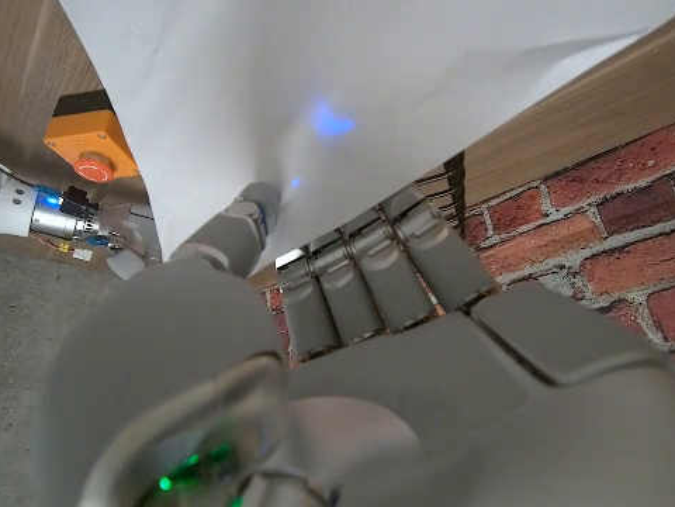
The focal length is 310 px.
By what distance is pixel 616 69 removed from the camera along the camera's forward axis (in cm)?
38.9

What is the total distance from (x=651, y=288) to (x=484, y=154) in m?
0.28

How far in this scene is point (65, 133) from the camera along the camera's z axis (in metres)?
0.32

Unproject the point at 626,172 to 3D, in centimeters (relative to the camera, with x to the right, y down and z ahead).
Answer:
(43.5, -11.2, 49.3)

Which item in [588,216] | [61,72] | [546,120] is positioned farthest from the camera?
[588,216]

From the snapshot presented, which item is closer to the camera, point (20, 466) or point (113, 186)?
point (113, 186)

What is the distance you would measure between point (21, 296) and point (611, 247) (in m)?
1.09

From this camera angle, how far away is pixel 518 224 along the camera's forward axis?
562 mm

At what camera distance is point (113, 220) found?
394 millimetres

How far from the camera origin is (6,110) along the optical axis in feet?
1.13

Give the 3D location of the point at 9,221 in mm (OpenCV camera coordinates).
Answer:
(-368, -32, 338)

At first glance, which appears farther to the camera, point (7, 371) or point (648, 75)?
point (7, 371)

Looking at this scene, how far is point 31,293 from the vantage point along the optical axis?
65.6cm

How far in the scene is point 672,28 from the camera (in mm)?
352

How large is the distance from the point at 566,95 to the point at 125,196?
64.6 cm

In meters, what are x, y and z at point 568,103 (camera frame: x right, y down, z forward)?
(0.302, -0.180, 0.426)

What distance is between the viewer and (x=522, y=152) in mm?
500

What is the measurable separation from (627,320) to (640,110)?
0.862ft

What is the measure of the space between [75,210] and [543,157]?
66.2 centimetres

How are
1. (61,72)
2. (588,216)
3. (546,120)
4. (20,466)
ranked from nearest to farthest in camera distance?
(61,72) → (546,120) → (588,216) → (20,466)

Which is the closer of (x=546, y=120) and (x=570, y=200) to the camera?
(x=546, y=120)

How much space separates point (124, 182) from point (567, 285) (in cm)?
68.9

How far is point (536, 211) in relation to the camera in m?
0.55
